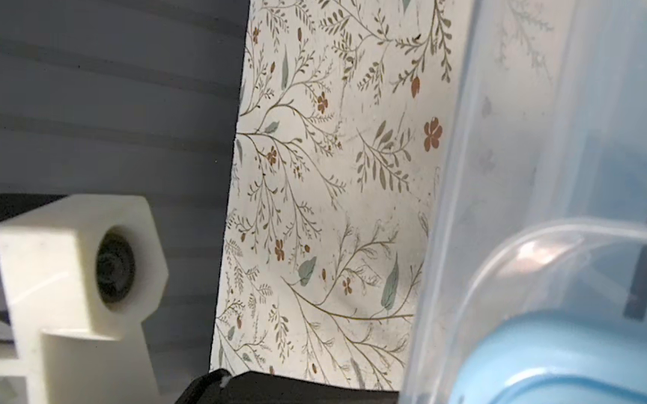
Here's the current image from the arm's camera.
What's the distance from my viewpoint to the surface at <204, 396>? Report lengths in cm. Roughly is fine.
Depth: 18 centimeters.
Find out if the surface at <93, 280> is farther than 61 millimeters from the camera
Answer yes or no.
yes
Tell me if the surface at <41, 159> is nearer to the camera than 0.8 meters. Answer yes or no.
yes
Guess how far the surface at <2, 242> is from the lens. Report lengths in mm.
I'd say 136 millimeters.
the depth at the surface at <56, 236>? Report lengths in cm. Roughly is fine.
About 14 centimeters.
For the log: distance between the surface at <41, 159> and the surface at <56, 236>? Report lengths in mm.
It comes to 437 millimeters.
